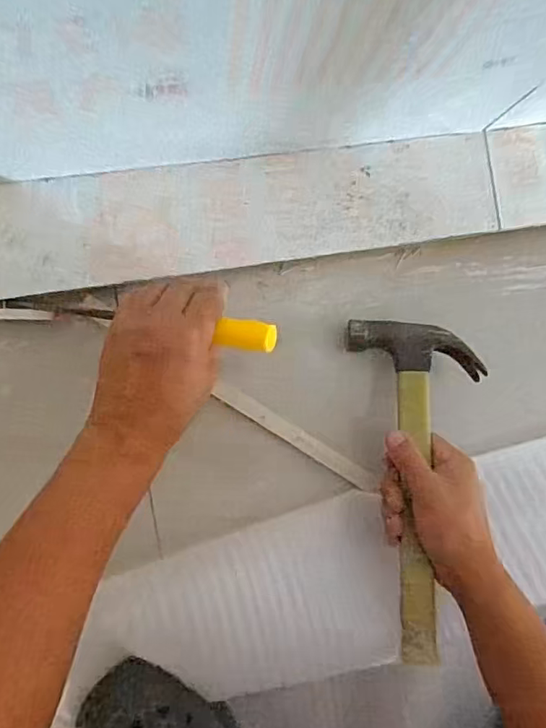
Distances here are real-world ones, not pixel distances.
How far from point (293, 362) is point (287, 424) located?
0.058 m

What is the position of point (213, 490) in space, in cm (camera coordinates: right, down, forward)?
(-5.6, 11.9, 49.9)

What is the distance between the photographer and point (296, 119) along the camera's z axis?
0.464 metres

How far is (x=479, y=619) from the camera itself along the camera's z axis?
0.417 metres

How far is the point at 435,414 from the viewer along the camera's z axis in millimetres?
553

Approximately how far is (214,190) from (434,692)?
0.505 meters

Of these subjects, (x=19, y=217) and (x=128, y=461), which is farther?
(x=19, y=217)

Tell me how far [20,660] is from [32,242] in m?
0.311

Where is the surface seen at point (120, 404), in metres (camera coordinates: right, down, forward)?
(-0.104, 0.028, 0.365)

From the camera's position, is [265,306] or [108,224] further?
[265,306]

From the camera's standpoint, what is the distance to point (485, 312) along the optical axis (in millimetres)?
541

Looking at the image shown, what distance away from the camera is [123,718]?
436 millimetres

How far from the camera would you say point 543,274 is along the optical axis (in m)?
0.541

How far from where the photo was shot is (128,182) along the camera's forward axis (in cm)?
45.2

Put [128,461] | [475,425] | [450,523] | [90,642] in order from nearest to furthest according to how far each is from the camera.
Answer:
[128,461] → [450,523] → [90,642] → [475,425]

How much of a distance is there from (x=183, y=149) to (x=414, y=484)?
1.135 ft

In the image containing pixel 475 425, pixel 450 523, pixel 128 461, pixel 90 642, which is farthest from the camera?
pixel 475 425

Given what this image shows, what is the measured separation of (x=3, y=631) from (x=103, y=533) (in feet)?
0.236

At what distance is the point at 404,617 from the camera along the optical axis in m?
0.443

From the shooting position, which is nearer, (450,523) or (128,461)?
(128,461)

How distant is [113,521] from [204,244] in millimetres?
245

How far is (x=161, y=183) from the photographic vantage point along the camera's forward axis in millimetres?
457

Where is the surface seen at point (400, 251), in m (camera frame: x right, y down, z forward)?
(0.125, -0.110, 0.522)
